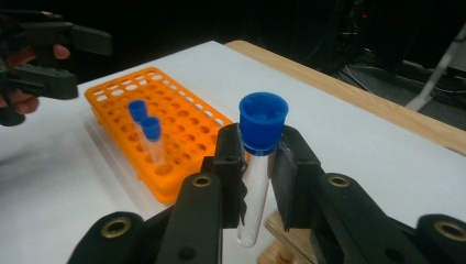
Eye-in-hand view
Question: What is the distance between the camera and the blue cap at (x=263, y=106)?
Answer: about 7.2 centimeters

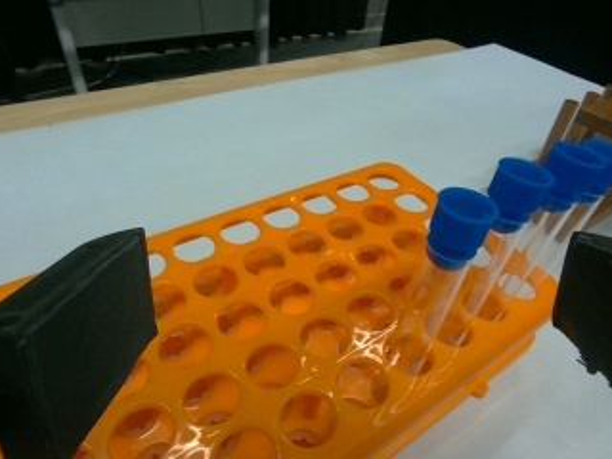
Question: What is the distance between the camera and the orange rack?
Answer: about 14.5 centimeters

